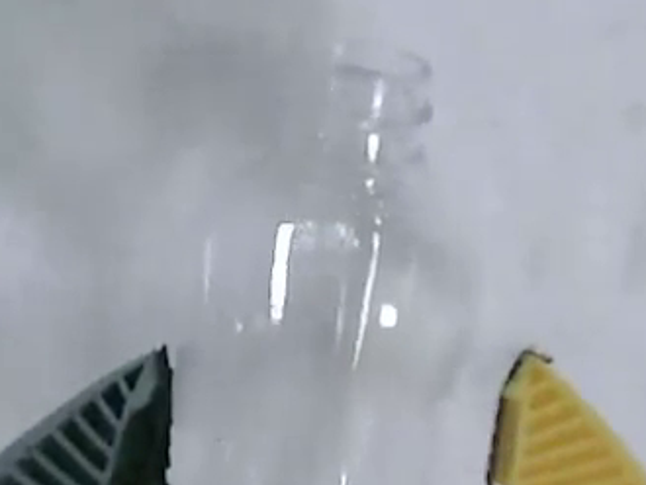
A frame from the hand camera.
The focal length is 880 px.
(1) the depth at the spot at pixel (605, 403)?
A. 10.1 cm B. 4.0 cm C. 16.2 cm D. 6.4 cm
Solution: C.
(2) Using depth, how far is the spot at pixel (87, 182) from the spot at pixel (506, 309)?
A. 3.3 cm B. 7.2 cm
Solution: B.
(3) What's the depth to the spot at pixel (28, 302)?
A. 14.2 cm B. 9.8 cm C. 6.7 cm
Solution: A.
